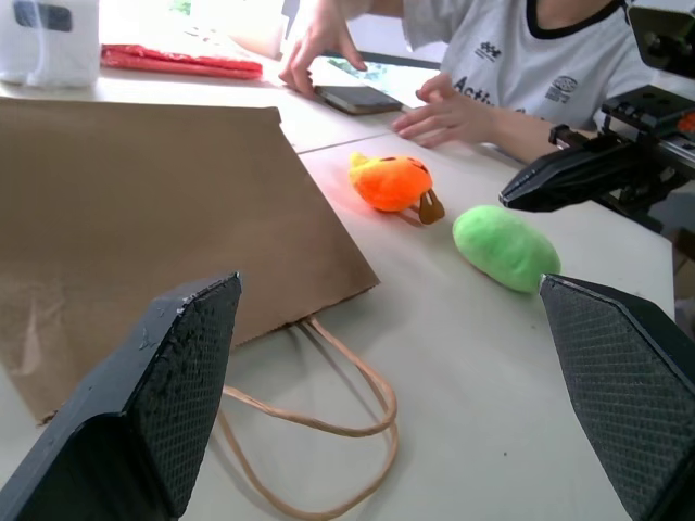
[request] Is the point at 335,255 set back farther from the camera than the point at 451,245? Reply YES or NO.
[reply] NO
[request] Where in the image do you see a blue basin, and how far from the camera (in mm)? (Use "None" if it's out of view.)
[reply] None
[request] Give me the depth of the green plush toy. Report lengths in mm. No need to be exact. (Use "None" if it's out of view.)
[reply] 345 mm
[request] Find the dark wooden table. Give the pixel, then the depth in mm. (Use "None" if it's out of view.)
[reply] None
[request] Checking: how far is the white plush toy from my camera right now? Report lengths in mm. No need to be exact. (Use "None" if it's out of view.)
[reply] None
